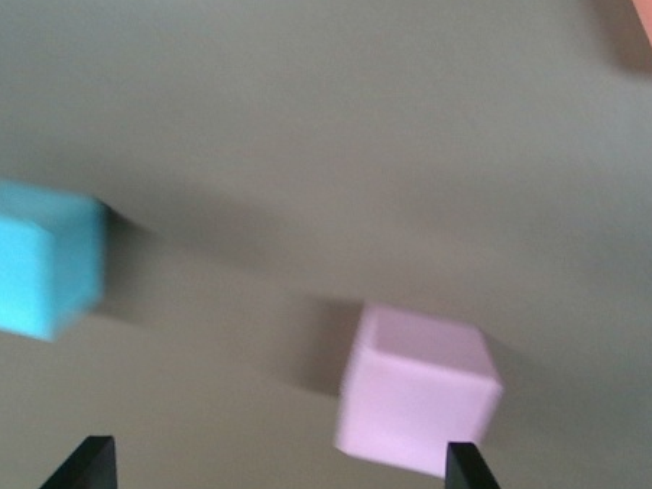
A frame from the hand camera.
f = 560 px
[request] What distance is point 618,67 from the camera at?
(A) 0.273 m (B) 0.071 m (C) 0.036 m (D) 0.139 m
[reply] (A) 0.273 m
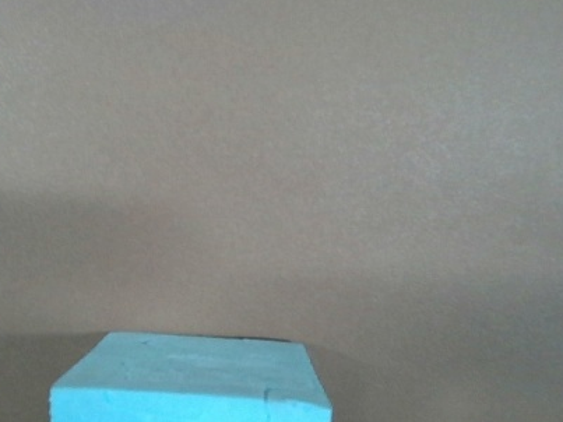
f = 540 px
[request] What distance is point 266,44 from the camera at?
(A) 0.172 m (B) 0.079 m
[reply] (A) 0.172 m
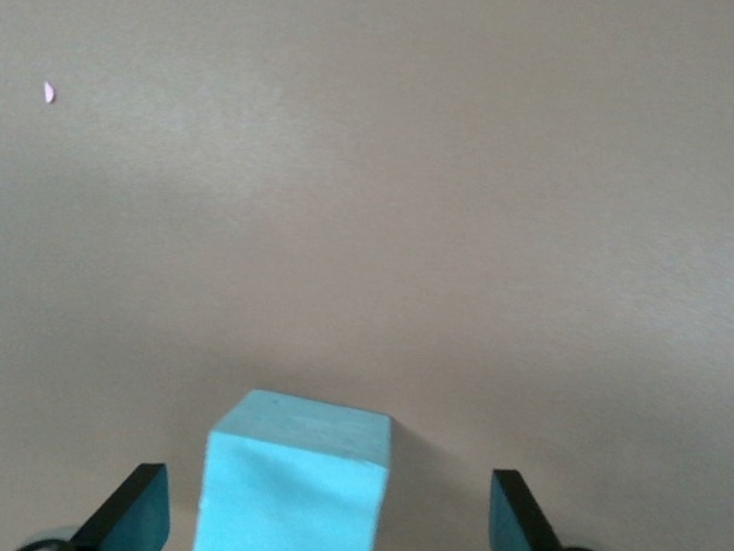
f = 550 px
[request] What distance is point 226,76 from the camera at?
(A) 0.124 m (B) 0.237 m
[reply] (B) 0.237 m
